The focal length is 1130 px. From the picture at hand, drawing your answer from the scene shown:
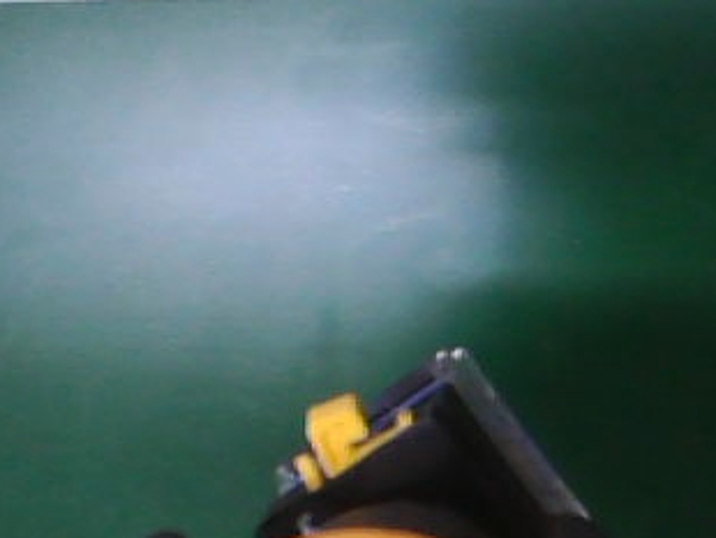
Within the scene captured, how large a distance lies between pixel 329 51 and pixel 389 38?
0.011 m

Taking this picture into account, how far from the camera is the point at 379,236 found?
20.3cm

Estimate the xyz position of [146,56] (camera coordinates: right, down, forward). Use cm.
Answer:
(-3.8, -3.8, 20.6)

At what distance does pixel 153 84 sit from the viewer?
20.7cm

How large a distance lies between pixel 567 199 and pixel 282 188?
5.1cm

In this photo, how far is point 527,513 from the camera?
11.7 cm

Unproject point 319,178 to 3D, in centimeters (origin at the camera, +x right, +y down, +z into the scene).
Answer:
(-0.7, -1.6, 20.4)

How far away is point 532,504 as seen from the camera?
0.386 ft

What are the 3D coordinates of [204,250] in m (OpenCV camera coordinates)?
(-0.028, -0.003, 0.209)

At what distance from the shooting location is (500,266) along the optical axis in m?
0.200

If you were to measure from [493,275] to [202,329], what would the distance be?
5.5 centimetres

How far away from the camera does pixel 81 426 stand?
0.219 metres

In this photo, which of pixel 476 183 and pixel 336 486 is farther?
pixel 476 183

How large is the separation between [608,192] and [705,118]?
0.020 meters

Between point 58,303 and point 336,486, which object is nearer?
point 336,486

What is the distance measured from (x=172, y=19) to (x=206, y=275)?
4.6cm

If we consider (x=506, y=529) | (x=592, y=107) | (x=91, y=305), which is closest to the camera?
(x=506, y=529)

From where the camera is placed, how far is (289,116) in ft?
0.666

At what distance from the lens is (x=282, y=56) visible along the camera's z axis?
0.202 meters

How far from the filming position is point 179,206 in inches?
8.24

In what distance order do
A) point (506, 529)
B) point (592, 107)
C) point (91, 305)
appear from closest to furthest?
point (506, 529) < point (592, 107) < point (91, 305)
